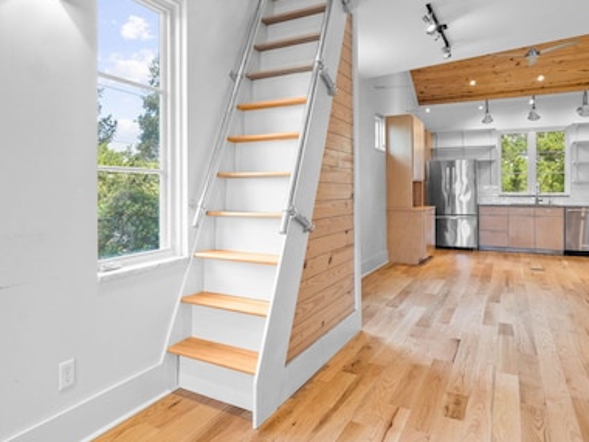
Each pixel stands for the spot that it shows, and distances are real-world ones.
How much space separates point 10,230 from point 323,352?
2047mm

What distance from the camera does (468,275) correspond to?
6.32 meters

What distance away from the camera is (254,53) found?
3234mm

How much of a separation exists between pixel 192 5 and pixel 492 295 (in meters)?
4.37

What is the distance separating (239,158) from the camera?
9.87 ft

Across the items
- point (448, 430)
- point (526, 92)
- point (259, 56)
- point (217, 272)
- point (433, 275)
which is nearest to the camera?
point (448, 430)

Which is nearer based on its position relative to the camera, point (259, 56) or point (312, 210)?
point (312, 210)

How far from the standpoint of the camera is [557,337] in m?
3.74

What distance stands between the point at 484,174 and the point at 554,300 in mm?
4851

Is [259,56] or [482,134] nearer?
[259,56]

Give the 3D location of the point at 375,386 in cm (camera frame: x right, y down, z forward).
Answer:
(46, 97, 271)

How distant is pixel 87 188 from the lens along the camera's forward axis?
1973 mm

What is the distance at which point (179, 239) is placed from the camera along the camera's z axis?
102 inches

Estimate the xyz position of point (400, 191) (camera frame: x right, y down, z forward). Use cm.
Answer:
(167, -50, 718)

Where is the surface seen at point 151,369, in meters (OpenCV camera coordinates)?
(-0.78, 0.79, 2.35)

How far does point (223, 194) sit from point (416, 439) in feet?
5.77

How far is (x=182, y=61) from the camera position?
2.53 metres

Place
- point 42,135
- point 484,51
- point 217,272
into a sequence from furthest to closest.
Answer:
1. point 484,51
2. point 217,272
3. point 42,135

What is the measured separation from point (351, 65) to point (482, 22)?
4.72 ft

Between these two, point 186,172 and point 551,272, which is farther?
point 551,272

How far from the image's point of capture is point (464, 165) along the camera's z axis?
855 centimetres

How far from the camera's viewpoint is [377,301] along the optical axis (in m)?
4.74

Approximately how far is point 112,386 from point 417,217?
572 cm
